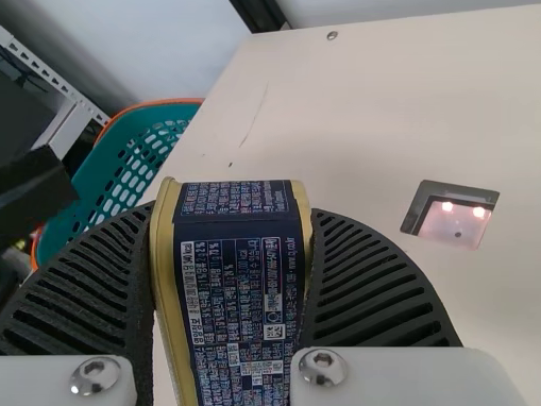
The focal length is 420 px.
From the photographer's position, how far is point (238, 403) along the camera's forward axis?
0.13 meters

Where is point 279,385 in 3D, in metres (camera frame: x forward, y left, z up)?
(0.129, -0.003, -0.057)

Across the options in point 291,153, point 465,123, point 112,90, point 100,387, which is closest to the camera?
point 100,387

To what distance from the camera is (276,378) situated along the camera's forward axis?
12.8 centimetres

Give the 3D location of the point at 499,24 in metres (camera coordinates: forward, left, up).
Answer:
(0.404, -0.218, 0.170)

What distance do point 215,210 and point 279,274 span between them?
0.03m

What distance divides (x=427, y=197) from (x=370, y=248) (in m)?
0.27

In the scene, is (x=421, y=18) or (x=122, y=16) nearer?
(x=421, y=18)

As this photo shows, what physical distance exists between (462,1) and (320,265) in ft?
1.57

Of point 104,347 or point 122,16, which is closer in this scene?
point 104,347

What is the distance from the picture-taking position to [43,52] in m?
1.40

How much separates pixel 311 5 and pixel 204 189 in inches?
21.34

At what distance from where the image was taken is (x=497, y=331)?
0.893 ft

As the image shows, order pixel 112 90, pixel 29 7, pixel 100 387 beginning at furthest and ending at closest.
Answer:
pixel 112 90 → pixel 29 7 → pixel 100 387

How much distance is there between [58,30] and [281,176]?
3.347 ft

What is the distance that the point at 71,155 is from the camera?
1259mm

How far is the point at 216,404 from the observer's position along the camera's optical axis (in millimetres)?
131

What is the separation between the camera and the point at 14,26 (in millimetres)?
1310

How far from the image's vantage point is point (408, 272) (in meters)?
0.09

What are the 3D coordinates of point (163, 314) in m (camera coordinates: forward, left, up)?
(0.116, 0.030, -0.031)

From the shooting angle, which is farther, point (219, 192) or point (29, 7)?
point (29, 7)

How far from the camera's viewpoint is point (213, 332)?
4.69 inches

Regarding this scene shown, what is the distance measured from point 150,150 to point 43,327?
856mm
